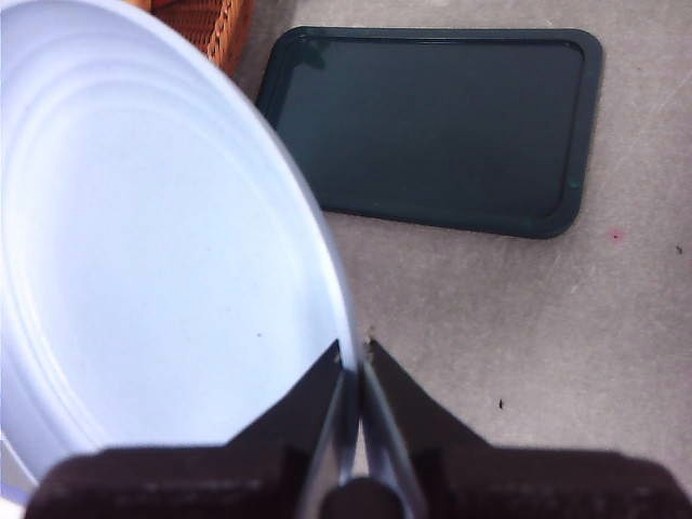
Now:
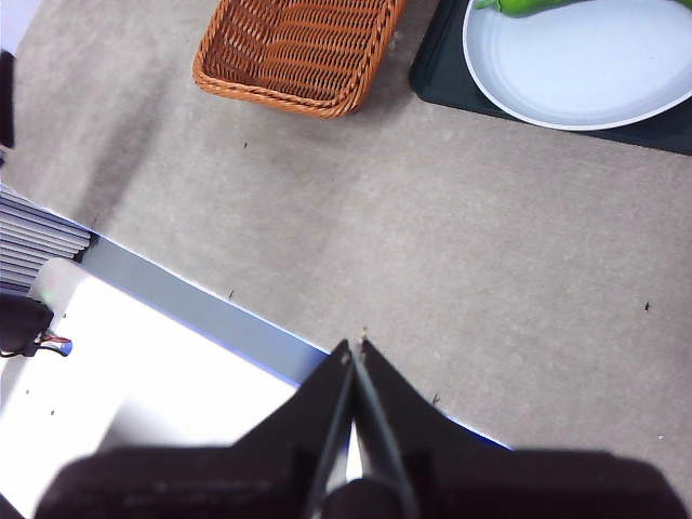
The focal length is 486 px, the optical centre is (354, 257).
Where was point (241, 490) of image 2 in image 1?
on the gripper
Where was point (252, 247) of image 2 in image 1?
hidden
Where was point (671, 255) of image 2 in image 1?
[515, 343]
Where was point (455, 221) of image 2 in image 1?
hidden
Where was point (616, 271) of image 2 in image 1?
[466, 367]
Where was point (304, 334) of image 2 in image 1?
hidden
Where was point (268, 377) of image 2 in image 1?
out of view
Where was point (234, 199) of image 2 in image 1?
hidden
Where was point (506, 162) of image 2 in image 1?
[344, 259]
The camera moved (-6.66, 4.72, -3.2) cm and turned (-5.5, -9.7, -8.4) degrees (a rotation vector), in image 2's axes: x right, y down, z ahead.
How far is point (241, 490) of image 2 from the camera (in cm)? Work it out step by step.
Same point in image 1: it moves with the camera, so can't triangulate
Depth by eye ≈ 5.3 cm
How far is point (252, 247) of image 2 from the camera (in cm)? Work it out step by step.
Same point in image 1: hidden, so can't triangulate
Depth by eye ≈ 47.6 cm
